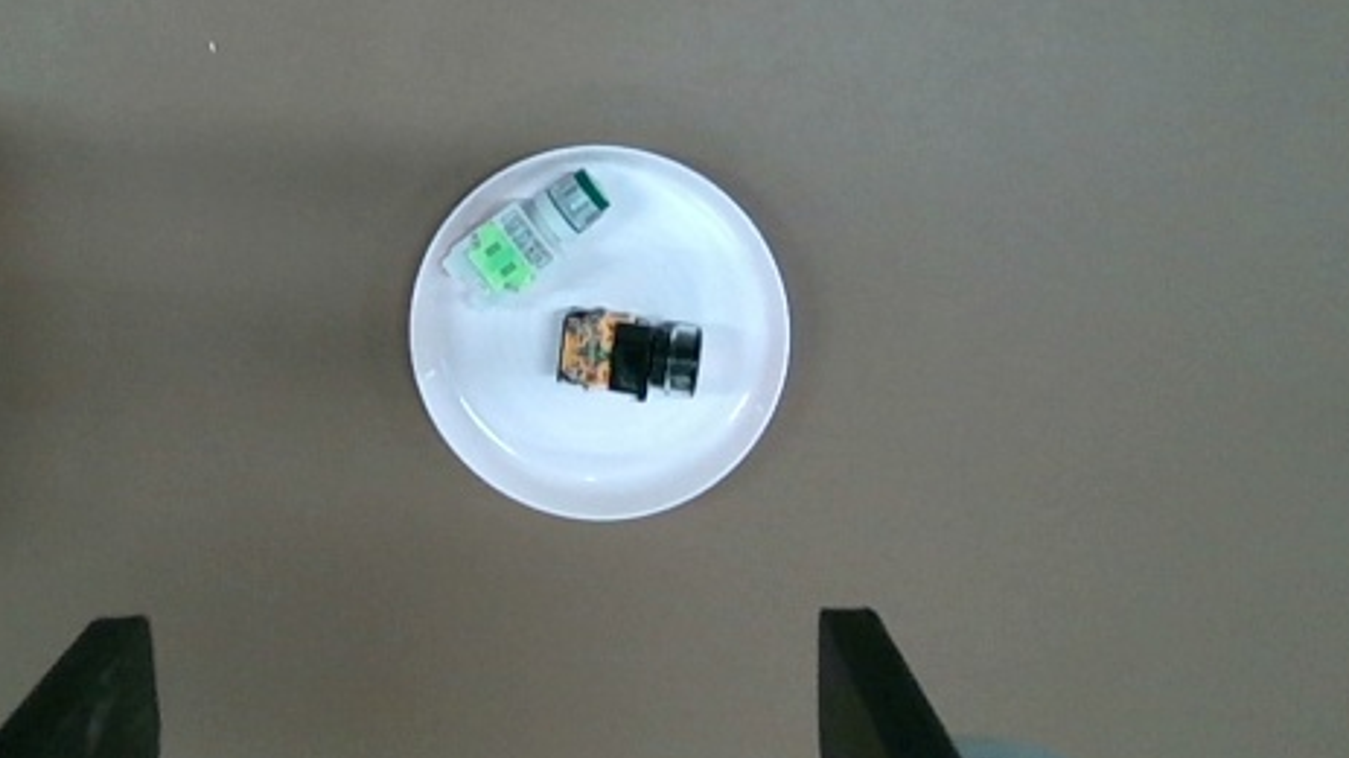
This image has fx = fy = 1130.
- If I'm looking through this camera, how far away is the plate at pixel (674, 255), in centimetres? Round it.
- Looks like 55 cm.
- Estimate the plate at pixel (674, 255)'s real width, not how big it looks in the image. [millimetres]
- It measures about 184 mm.
